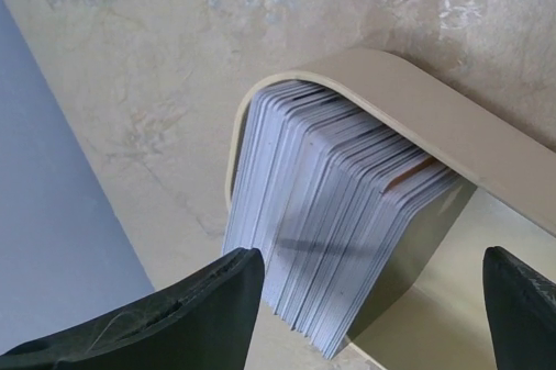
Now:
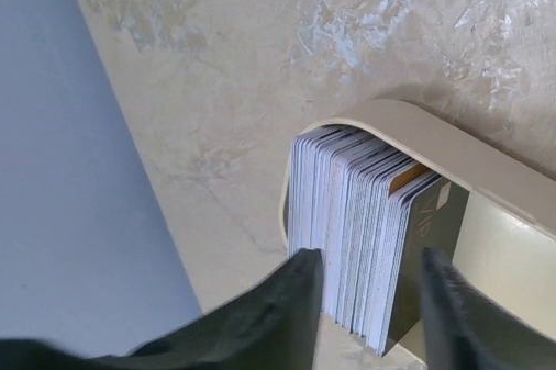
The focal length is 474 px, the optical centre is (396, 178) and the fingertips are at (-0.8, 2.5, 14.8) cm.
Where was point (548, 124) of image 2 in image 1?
[514, 53]
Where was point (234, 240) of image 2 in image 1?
[180, 224]
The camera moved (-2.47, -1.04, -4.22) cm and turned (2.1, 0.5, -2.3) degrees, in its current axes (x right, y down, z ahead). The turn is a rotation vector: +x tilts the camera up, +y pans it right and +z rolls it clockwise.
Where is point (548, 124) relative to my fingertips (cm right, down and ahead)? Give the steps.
Same point in image 1: (514, 53)
Lens distortion: small
With the camera's turn undone = (514, 53) rotated by (-2.1, -0.5, 2.3) degrees = (513, 76)
Parallax in y = 76 − 124 = -48 px
Pixels from centre = 76 − 178 = -102 px
Depth = (focal length × move down − pixels from centre × move ahead) / parallax = (474 × (-1.04) − (-102) × (-4.22)) / (-48) = (-492.96 − 430.44) / (-48) = -923.4 / (-48) = 19.2 cm
Right of the camera = (x − centre x) × depth / focal length = (548 − 396) × 19.2 / 474 = 6.2 cm
Down from the camera = (y − centre y) × depth / focal length = (124 − 178) × 19.2 / 474 = -2.2 cm
Offset = (right, down, depth) − fingertips = (6.2, -2.2, 19.2) − (-0.8, 2.5, 14.8) = (7.0, -4.7, 4.4) cm
Is that point where the fingertips would close? no
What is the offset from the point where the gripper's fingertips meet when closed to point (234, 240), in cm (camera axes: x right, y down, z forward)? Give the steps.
Same point in image 1: (180, 224)
Lens distortion: small
With the camera's turn undone = (180, 224) rotated by (-2.1, -0.5, 2.3) degrees = (172, 233)
Parallax in x = 172 − 234 = -62 px
Pixels from centre = 172 − 396 = -224 px
Depth = (focal length × move right − pixels from centre × move ahead) / parallax = (474 × (-2.47) − (-224) × (-4.22)) / (-62) = (-1170.78 − 945.28) / (-62) = -2116.06 / (-62) = 34.1 cm
Right of the camera = (x − centre x) × depth / focal length = (234 − 396) × 34.1 / 474 = -11.7 cm
Down from the camera = (y − centre y) × depth / focal length = (240 − 178) × 34.1 / 474 = 4.5 cm
Offset = (right, down, depth) − fingertips = (-11.7, 4.5, 34.1) − (-0.8, 2.5, 14.8) = (-10.9, 2.0, 19.3) cm
Is that point where the fingertips would close? no
